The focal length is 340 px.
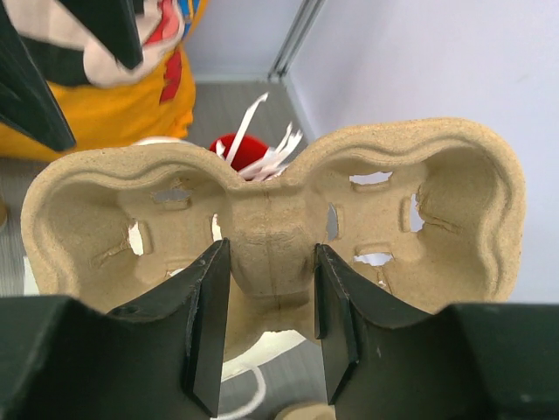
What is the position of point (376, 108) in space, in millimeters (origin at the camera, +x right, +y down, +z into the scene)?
(173, -184, 619)

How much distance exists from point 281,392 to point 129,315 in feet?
1.717

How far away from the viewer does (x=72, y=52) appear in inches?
16.03

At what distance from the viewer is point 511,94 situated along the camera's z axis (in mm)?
423

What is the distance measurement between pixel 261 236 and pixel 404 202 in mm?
85

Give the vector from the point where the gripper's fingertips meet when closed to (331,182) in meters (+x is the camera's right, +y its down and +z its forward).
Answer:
(0.028, -0.031, 0.018)

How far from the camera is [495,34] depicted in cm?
42.8

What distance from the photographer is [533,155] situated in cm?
41.3

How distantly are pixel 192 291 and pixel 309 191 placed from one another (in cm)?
7.5

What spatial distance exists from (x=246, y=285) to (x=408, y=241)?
9.3 centimetres

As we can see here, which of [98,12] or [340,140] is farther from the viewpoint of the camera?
[98,12]

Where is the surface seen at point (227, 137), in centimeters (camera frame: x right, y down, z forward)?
(-7.8, -10.4, 49.8)

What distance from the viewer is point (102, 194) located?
154 millimetres

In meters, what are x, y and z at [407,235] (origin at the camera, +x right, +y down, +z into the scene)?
(0.069, 0.014, 0.186)

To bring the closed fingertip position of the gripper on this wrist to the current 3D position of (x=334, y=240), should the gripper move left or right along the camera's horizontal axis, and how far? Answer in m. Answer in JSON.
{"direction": "right", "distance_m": 0.032}

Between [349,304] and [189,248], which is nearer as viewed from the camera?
[349,304]

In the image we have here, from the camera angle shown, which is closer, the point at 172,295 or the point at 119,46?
the point at 172,295

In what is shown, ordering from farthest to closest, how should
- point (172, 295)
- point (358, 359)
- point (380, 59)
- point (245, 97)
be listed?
point (245, 97), point (380, 59), point (172, 295), point (358, 359)

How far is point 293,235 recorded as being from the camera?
5.51 inches

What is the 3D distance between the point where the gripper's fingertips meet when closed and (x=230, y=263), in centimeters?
3.3

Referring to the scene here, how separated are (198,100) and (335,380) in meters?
0.683

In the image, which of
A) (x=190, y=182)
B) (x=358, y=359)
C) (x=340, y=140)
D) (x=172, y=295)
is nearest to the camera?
(x=358, y=359)

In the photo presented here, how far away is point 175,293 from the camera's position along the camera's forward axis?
8.8 centimetres

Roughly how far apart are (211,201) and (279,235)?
0.050 metres

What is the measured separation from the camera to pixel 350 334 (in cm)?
7.2

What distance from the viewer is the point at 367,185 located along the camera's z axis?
17.9 cm

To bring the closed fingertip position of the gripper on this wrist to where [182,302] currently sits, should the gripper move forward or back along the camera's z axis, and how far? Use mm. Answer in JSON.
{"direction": "back", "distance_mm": 70}
